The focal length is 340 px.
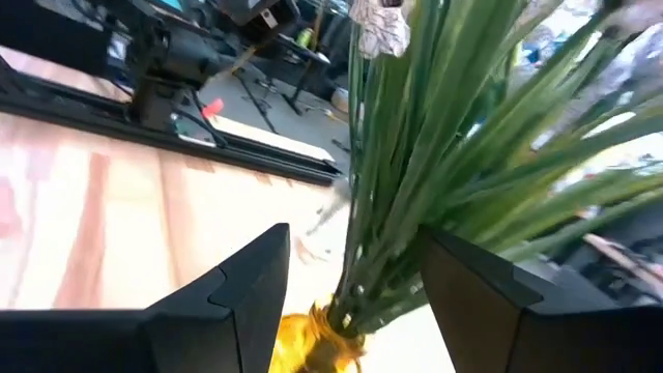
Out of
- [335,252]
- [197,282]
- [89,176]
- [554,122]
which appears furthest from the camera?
[335,252]

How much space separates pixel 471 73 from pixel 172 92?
41.3 cm

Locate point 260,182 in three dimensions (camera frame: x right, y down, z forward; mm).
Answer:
(-105, -1, 508)

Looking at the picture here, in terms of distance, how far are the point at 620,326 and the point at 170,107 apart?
467 millimetres

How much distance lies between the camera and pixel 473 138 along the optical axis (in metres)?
0.097

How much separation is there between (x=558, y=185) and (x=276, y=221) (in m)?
0.371

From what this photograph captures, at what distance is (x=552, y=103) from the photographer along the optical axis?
94 millimetres

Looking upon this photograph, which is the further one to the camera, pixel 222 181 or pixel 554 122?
pixel 222 181

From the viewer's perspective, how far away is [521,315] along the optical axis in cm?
6.0

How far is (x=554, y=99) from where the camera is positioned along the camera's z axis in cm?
9.3

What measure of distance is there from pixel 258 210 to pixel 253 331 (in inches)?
15.01

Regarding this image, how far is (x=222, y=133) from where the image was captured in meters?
0.533

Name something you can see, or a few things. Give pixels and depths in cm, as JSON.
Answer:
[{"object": "yellow vase", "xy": [322, 342], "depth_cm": 14.1}]

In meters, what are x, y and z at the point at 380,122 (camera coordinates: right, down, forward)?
(0.016, -0.019, 0.104)

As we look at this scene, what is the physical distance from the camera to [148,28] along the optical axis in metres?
0.365

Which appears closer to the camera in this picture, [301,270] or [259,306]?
[259,306]

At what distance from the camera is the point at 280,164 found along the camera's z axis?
559 millimetres

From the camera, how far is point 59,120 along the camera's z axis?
0.372 meters
